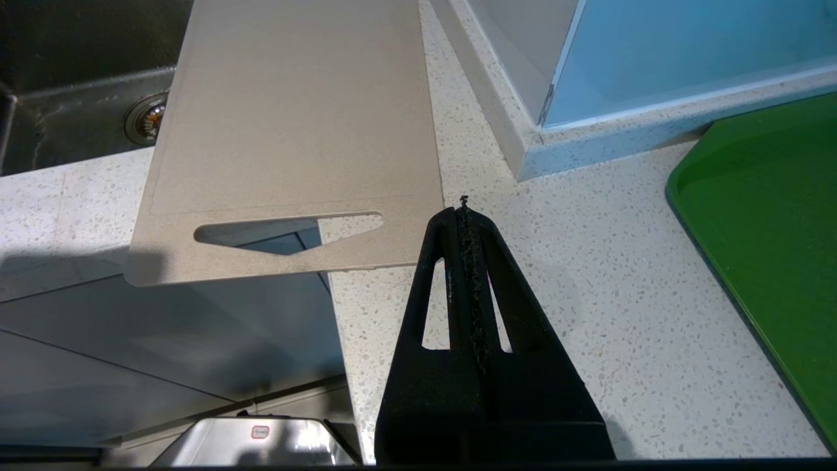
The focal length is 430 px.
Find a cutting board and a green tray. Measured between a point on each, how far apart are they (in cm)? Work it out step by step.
Cutting board: at (297, 139), depth ≈ 37.2 cm
Green tray: at (751, 188), depth ≈ 34.9 cm
Offset in the image plane ≈ 38.5 cm
Depth offset = 37.2 − 34.9 = 2.3 cm
Distance = √(offset in the image plane² + depth offset²) = √(38.5² + 2.3²) = 38.6 cm
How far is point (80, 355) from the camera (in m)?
0.494
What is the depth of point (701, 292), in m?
0.311
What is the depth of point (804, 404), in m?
0.272
